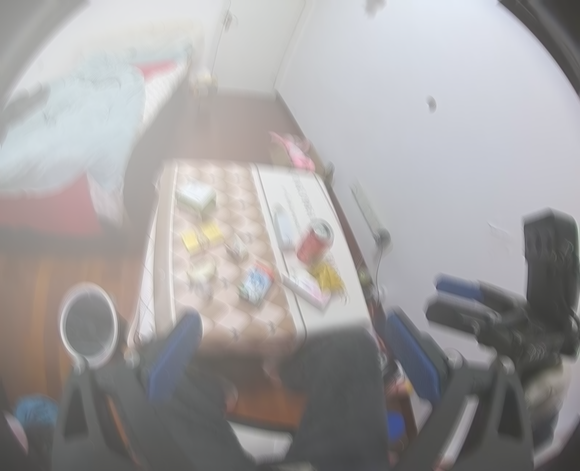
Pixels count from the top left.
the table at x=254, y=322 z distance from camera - 476 millimetres
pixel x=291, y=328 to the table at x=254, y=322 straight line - 89 millimetres
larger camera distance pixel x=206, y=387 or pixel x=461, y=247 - Pixel x=461, y=247
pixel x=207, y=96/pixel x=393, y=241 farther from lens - Pixel x=207, y=96
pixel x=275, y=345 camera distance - 505 millimetres
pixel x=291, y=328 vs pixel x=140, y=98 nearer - Pixel x=291, y=328
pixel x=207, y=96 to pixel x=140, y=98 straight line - 1198 millimetres
